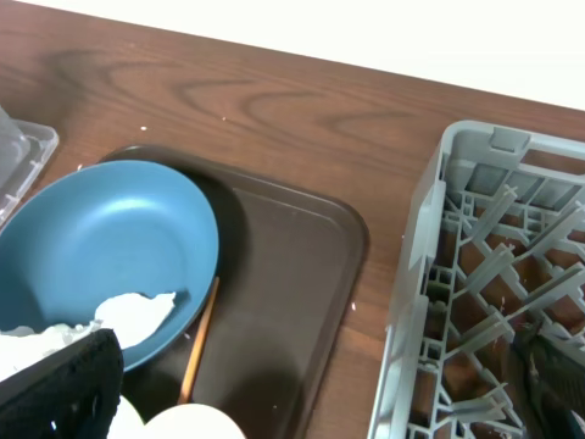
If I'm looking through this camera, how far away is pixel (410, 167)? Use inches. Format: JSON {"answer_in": 16.8}
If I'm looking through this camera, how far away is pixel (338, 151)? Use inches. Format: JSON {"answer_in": 17.4}
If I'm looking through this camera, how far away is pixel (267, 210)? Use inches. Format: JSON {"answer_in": 16.1}
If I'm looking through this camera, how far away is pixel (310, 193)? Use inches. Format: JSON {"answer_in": 16.2}
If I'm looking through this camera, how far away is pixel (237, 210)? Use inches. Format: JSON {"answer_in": 16.2}
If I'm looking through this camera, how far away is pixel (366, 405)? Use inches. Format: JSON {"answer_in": 12.5}
